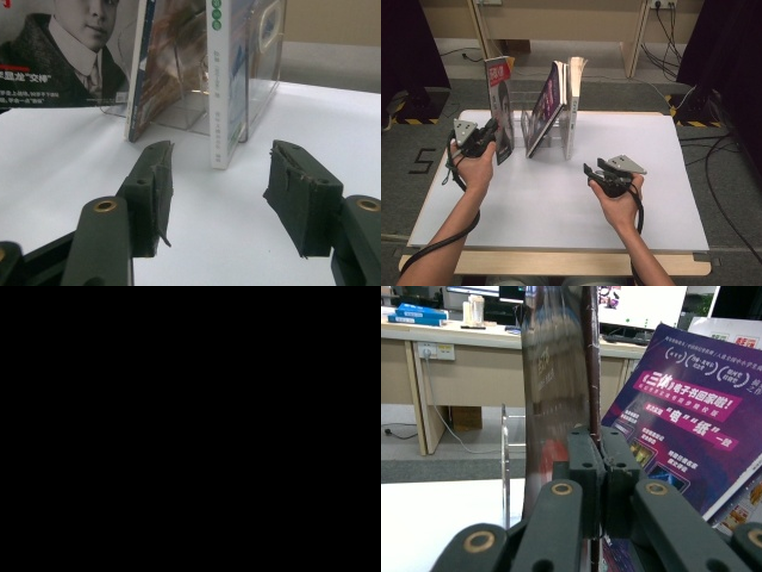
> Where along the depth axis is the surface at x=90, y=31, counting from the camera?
~28.6 cm.
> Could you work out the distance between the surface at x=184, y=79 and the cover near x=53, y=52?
~16.2 cm.
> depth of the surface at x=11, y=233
~25.0 cm.
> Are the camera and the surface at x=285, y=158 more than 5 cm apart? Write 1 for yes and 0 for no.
1
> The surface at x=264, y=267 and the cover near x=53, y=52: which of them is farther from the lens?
The cover near x=53, y=52.
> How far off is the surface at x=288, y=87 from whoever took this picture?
~39.0 cm.
